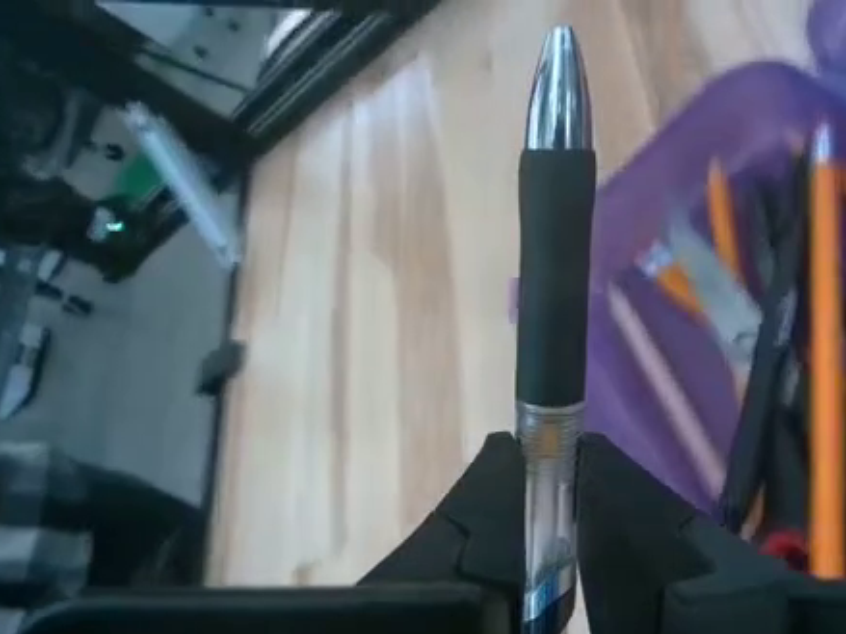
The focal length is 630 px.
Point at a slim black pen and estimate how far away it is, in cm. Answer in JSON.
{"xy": [559, 157], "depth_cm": 9.0}
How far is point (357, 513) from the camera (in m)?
0.348
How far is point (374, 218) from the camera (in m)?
0.430
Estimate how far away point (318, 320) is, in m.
0.435
